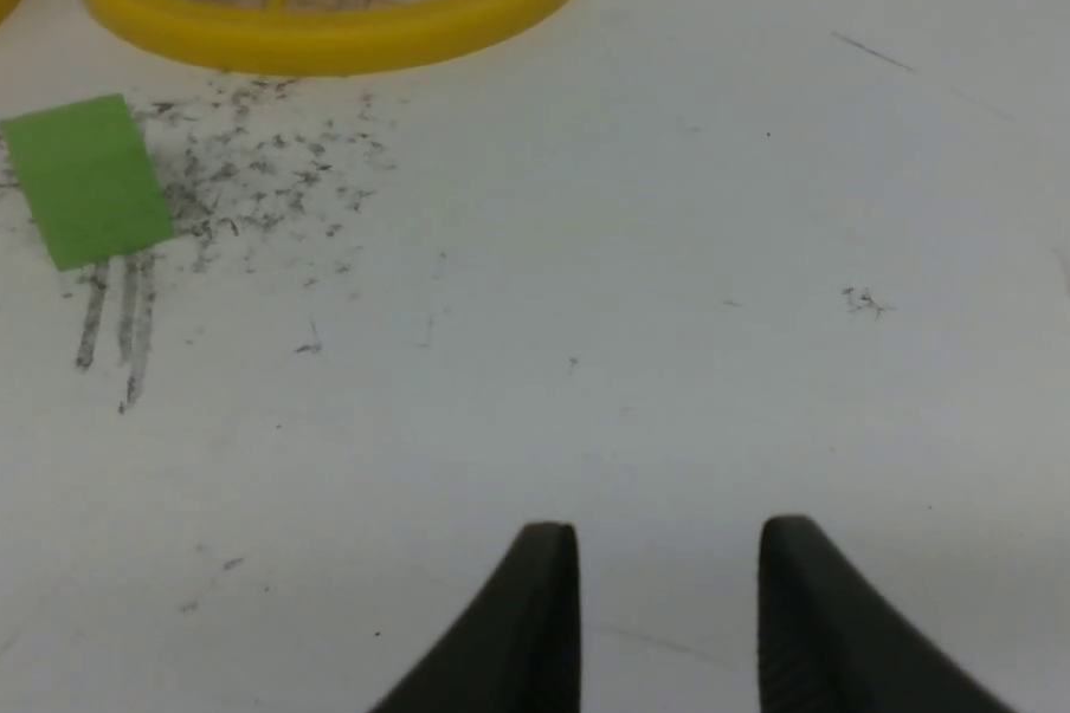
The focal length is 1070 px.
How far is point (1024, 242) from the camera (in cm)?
35.7
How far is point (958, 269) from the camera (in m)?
0.346
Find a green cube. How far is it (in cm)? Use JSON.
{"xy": [82, 162], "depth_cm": 31.2}
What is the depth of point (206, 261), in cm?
33.2
